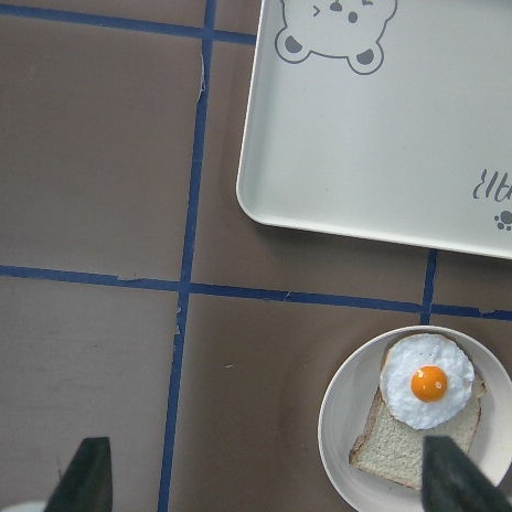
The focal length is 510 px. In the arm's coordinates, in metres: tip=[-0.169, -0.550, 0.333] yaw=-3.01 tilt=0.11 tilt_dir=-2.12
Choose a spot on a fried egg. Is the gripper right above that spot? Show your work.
Fried egg: pixel (426, 377)
Where the gripper would land: (214, 317)
Offset right in the image ≈ 0.195 m
Offset up in the image ≈ -0.059 m
Image right, in the arm's axes = (cos(yaw), sin(yaw)) = (cos(-3.01), sin(-3.01)) = (-0.991, -0.131)
Image up, in the arm's axes = (-sin(yaw), cos(yaw)) = (0.131, -0.991)
Move = offset right × image right + offset up × image up = 0.195 × (-0.991, -0.131) + (-0.059) × (0.131, -0.991) = (-0.201, 0.033) m
Target = tip + move = (-0.169, -0.550) + (-0.201, 0.033) = (-0.370, -0.517) m
Length of the move = √((-0.201)² + 0.033²) = 0.204 m
Lined up (within 0.02 m)? 0.204 ≥ 0.02, so no
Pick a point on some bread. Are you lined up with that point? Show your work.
Bread: pixel (387, 451)
Where the gripper would land: (214, 317)
Offset right in the image ≈ 0.164 m
Offset up in the image ≈ -0.135 m
Image right, in the arm's axes = (cos(yaw), sin(yaw)) = (cos(-3.01), sin(-3.01)) = (-0.991, -0.131)
Image up, in the arm's axes = (-sin(yaw), cos(yaw)) = (0.131, -0.991)
Move = offset right × image right + offset up × image up = 0.164 × (-0.991, -0.131) + (-0.135) × (0.131, -0.991) = (-0.180, 0.112) m
Target = tip + move = (-0.169, -0.550) + (-0.180, 0.112) = (-0.349, -0.438) m
Length of the move = √((-0.180)² + 0.112²) = 0.212 m
Lined up (within 0.02 m)? 0.212 ≥ 0.02, so no
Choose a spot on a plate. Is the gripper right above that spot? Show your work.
Plate: pixel (392, 504)
Where the gripper would land: (214, 317)
Offset right in the image ≈ 0.171 m
Offset up in the image ≈ -0.192 m
Image right, in the arm's axes = (cos(yaw), sin(yaw)) = (cos(-3.01), sin(-3.01)) = (-0.991, -0.131)
Image up, in the arm's axes = (-sin(yaw), cos(yaw)) = (0.131, -0.991)
Move = offset right × image right + offset up × image up = 0.171 × (-0.991, -0.131) + (-0.192) × (0.131, -0.991) = (-0.195, 0.168) m
Target = tip + move = (-0.169, -0.550) + (-0.195, 0.168) = (-0.364, -0.382) m
Length of the move = √((-0.195)² + 0.168²) = 0.257 m
Lined up (within 0.02 m)? 0.257 ≥ 0.02, so no
